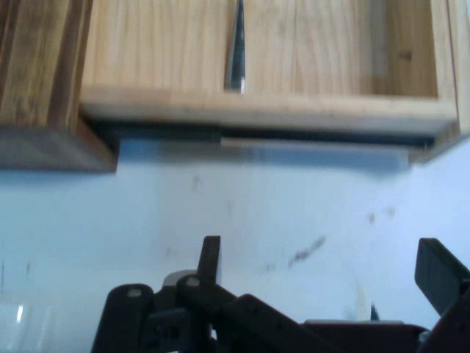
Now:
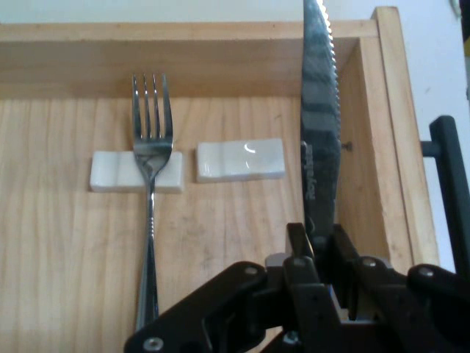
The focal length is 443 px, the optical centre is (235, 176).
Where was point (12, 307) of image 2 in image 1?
[134, 49]
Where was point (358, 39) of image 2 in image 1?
out of view
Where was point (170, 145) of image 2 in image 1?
out of view
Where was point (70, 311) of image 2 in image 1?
[178, 55]
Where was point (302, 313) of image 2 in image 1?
on the gripper
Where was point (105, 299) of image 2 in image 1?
[203, 49]
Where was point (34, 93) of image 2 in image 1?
out of view
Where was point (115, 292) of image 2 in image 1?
[211, 45]
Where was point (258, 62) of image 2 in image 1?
out of view
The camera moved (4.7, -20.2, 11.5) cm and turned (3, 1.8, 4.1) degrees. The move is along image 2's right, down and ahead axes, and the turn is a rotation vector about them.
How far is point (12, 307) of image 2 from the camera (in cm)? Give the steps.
Match in image 1: (134, 49)
Lens distortion: small
With the camera's turn undone = (134, 49) rotated by (-3, -1.8, -4.1) degrees = (113, 81)
Parallax in y = 81 - 307 = -226 px
Pixels from centre = 81 - 176 = -95 px
Depth = (focal length * move down - pixels from centre * move ahead) / parallax = (443 * (-20.2) - (-95) * 11.5) / (-226) = (-8948.6 - (-1092.5)) / (-226) = -7856.1 / (-226) = 34.8 cm
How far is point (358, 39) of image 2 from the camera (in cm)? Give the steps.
Match in image 1: out of view, so can't triangulate
Depth ~ 33.4 cm
